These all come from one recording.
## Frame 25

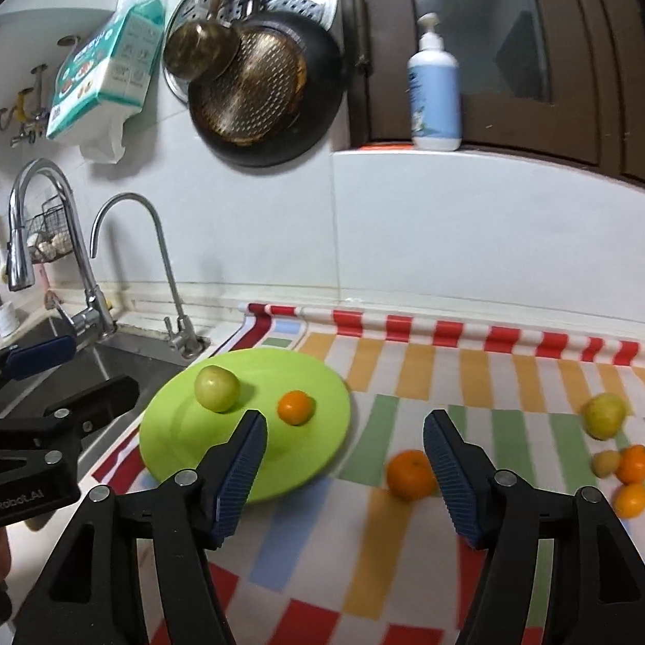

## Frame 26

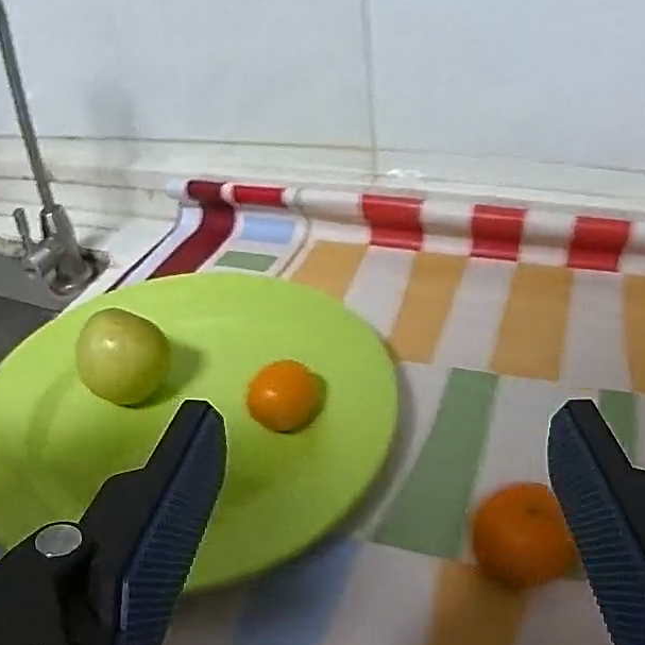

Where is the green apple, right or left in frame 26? left
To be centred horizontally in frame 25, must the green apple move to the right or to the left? right
